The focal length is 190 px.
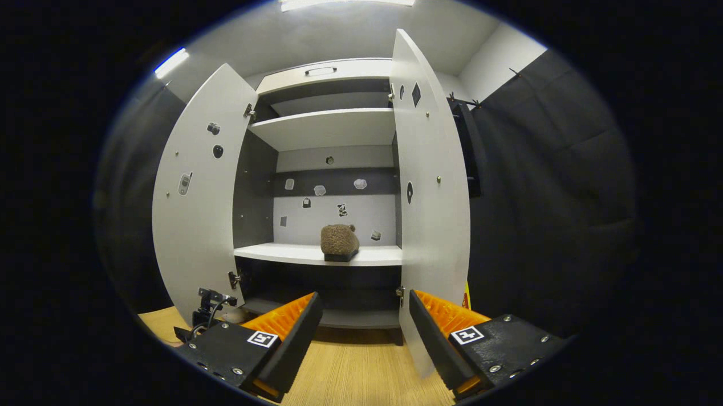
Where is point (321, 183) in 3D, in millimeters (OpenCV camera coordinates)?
(-167, -93, 753)

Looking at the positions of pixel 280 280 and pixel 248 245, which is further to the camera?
pixel 280 280

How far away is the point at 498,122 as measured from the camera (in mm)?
758

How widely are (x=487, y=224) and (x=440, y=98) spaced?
90.9cm

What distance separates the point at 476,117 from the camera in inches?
36.99

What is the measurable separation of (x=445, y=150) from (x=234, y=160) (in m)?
0.545

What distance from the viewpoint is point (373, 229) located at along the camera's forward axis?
730 mm

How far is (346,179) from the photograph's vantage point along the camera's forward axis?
753mm

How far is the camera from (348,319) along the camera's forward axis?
0.377 metres

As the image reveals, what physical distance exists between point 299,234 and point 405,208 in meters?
0.522

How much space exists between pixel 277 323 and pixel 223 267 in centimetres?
44.9

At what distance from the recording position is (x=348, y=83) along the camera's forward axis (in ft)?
1.636

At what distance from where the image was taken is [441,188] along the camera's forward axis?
0.188 meters

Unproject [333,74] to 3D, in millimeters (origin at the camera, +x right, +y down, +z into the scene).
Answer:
(-96, -496, 463)

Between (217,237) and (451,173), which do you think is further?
(217,237)

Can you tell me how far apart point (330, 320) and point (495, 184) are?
3.554 feet

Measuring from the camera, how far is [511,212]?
72.0 centimetres

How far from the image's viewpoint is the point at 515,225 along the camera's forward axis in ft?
2.261

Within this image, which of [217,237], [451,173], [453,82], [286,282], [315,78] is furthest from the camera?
[453,82]

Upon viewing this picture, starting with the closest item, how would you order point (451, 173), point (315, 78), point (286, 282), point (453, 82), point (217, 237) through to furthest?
point (451, 173)
point (217, 237)
point (315, 78)
point (286, 282)
point (453, 82)

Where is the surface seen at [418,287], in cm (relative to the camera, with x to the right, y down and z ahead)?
(9.2, 15.3, 25.1)

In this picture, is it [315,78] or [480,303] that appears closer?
[315,78]

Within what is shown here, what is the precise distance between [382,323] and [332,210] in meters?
0.521
